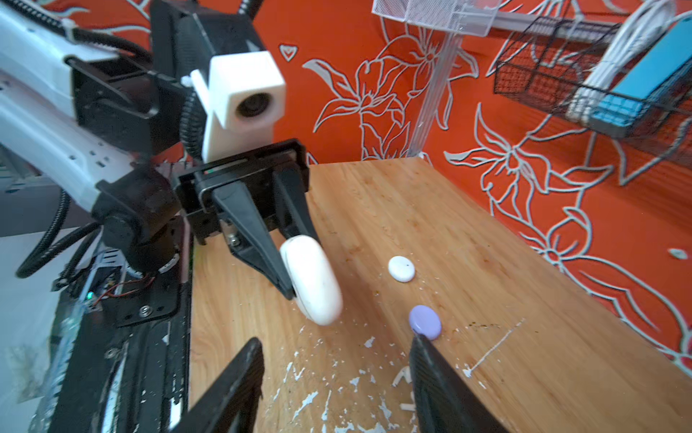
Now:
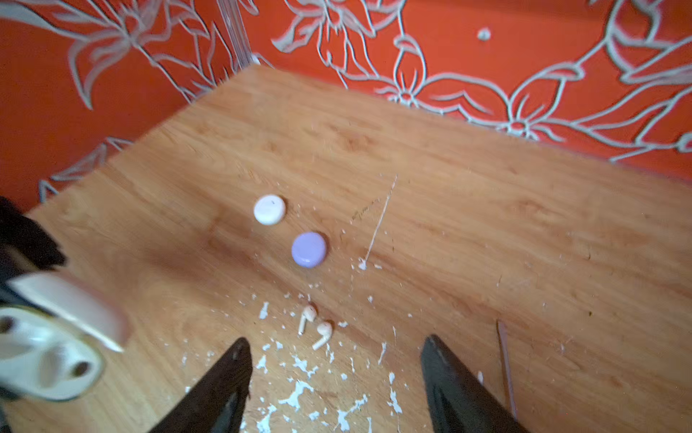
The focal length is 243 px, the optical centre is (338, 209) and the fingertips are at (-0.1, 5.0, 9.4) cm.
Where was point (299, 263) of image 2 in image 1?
[412, 326]
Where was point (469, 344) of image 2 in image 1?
out of view
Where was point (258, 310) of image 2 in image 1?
[365, 338]
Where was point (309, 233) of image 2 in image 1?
[430, 309]
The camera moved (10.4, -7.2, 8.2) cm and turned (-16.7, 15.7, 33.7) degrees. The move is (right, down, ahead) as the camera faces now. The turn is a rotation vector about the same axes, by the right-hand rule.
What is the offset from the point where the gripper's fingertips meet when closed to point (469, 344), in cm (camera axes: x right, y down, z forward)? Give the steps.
In image 1: out of view, so can't triangulate
Depth by eye ≈ 27.5 cm
Right of the camera ≈ 14.9 cm
Down from the camera ≈ 14.4 cm
Offset = (right, down, depth) − fingertips = (14.9, 14.4, 27.5) − (-0.1, 5.0, 9.4) = (15.0, 9.4, 18.1) cm
Would the fingertips close on that exact spot? no
